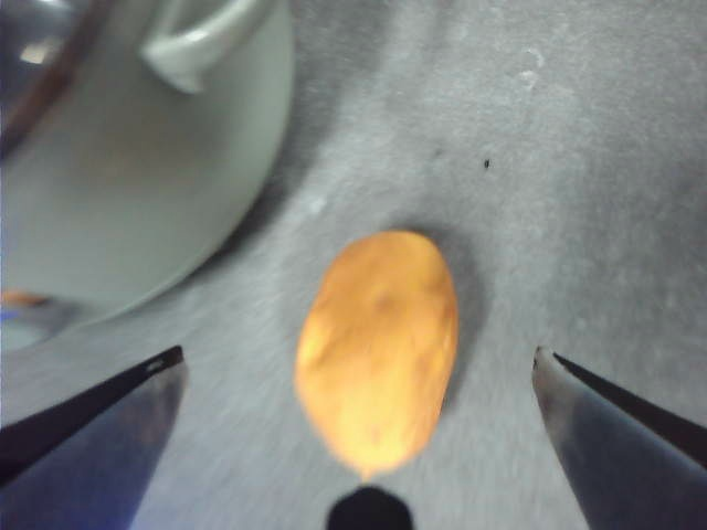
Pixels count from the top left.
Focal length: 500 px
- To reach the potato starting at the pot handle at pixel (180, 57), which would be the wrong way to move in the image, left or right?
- left
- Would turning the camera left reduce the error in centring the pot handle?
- yes
